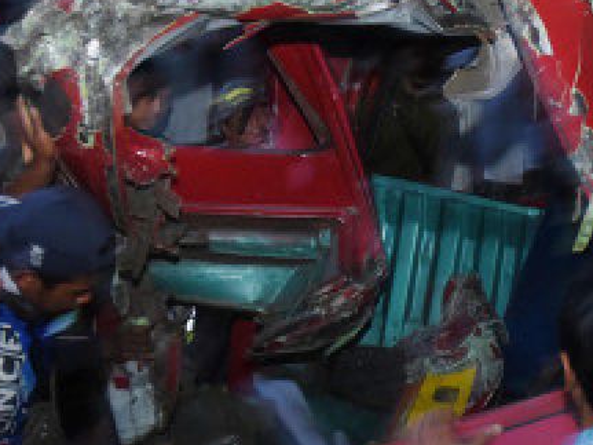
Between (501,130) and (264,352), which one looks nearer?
(264,352)

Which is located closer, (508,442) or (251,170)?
(508,442)

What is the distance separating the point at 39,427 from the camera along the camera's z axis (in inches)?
170

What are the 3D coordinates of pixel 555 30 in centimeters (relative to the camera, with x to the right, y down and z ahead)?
(63, -46, 360)

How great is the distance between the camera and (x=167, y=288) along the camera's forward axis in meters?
4.12

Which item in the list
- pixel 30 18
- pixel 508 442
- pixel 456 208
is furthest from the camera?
pixel 456 208

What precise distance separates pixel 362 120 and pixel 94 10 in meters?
1.32

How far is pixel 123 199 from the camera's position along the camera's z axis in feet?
12.7

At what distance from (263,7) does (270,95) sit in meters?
1.12

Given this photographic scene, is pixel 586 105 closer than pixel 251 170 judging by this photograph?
Yes

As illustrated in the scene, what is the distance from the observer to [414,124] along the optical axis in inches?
216

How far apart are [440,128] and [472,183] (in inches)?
9.7

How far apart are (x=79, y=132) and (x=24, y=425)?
781 mm

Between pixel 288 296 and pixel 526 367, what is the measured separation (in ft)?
2.37

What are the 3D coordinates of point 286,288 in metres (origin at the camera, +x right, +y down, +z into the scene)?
(-0.03, 0.19, 4.33)

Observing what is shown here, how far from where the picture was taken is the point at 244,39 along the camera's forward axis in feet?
15.6

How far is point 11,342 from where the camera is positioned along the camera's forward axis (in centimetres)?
377

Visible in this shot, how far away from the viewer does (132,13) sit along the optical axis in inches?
153

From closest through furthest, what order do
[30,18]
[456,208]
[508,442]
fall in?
[508,442]
[30,18]
[456,208]

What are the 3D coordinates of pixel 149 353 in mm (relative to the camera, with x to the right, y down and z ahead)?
(-401, 356, 4034)

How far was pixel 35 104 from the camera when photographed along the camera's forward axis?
389 cm

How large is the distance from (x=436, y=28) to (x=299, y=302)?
0.91 meters

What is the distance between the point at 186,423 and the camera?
4103 mm
